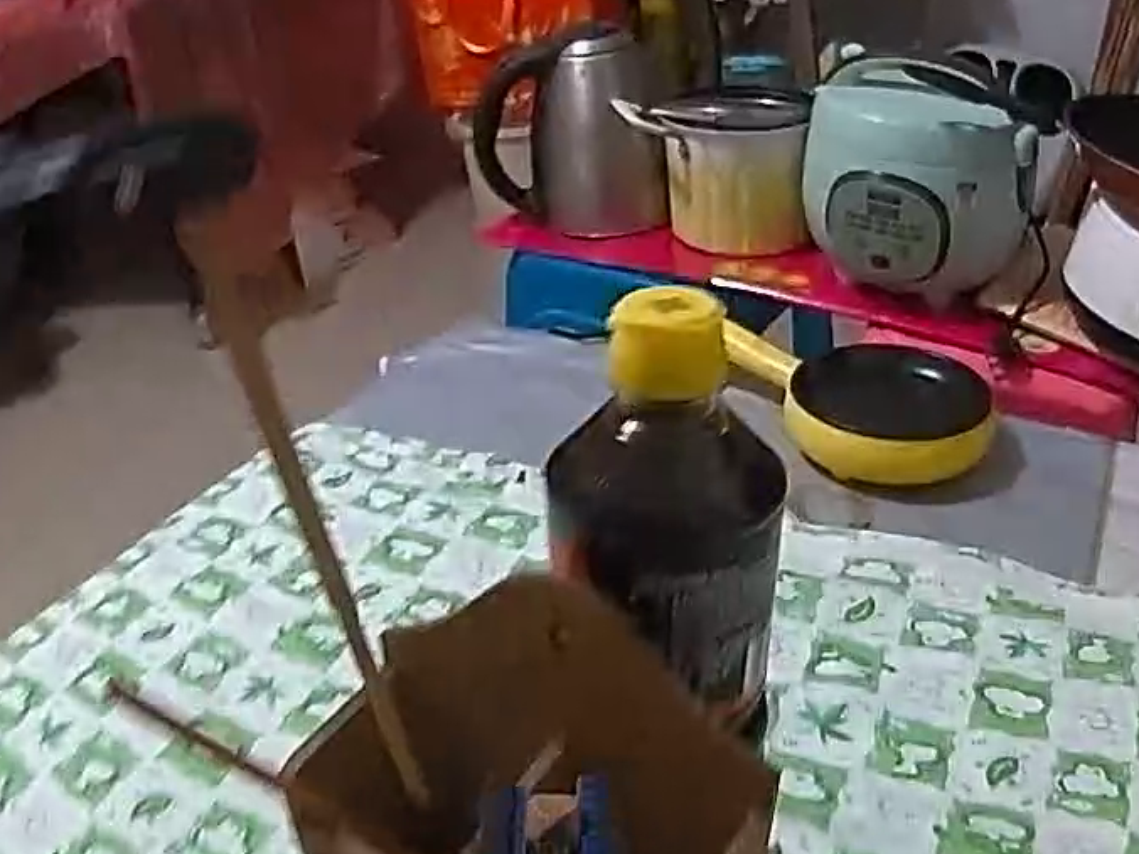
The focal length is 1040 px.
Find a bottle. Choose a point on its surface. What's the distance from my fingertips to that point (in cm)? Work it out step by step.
Where the fingertips would meet: at (565, 828), depth ≈ 12.9 cm
Bottle: at (661, 502), depth ≈ 29.6 cm
Forward = object depth - fingertip depth = 29.6 - 12.9 = 16.7 cm
Right of the fingertips ≈ 2.9 cm
Down from the fingertips ≈ -4.8 cm
Total distance = sqrt(forward^2 + right^2 + down^2) = sqrt(16.7^2 + 2.9^2 + (-4.8)^2) = 17.6 cm
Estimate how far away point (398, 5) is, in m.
1.992
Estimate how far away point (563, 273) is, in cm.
106.6
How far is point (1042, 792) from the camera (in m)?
0.457
